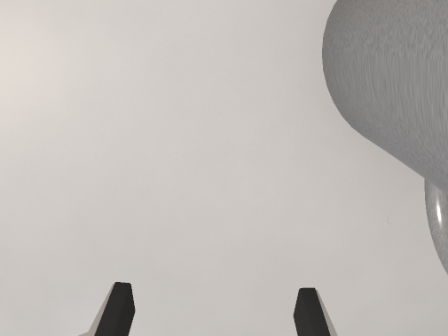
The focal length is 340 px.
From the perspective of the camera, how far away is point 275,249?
13.1 centimetres

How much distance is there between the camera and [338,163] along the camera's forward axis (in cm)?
11.9

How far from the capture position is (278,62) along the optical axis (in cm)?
10.7

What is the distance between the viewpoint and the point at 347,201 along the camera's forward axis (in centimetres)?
12.4

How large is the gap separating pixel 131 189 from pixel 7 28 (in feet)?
0.253

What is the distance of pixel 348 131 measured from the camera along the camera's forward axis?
11.5 centimetres

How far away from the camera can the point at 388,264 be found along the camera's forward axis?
0.135 metres

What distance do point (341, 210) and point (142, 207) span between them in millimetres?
76

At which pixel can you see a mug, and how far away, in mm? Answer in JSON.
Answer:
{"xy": [441, 99], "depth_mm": 45}

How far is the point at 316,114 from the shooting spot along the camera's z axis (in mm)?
113

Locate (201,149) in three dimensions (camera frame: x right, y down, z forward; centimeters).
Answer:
(-0.8, -0.6, 11.7)

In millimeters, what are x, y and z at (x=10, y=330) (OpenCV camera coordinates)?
(-119, 91, 149)

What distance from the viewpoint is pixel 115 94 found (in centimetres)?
11.0
